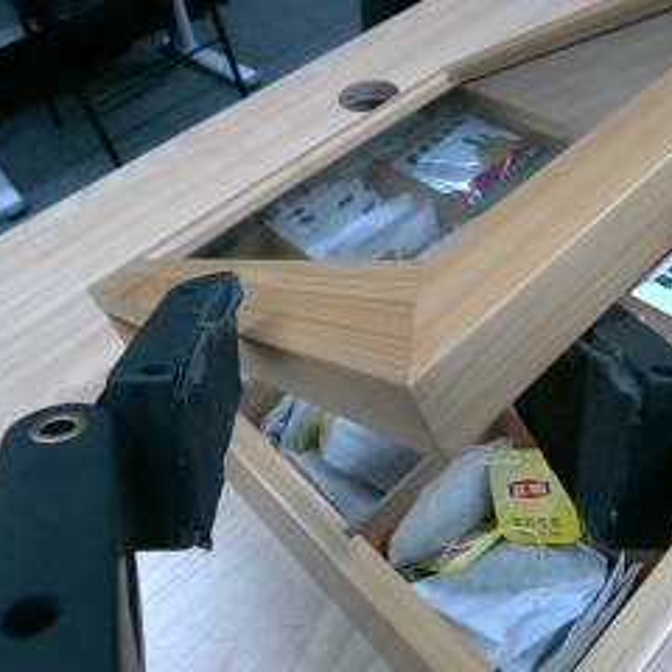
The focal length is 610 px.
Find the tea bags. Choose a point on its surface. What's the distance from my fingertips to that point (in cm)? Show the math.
Where the fingertips would meet: pixel (393, 347), depth: about 11.2 cm
Tea bags: pixel (508, 497), depth: about 20.8 cm
Ahead = object depth - fingertip depth = 20.8 - 11.2 = 9.6 cm
Right of the fingertips: about 4.8 cm
Down from the fingertips: about 5.3 cm
Total distance = sqrt(ahead^2 + right^2 + down^2) = sqrt(9.6^2 + 4.8^2 + 5.3^2) = 12.0 cm
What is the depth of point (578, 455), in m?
0.092
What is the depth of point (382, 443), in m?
0.221
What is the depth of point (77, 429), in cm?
7.4
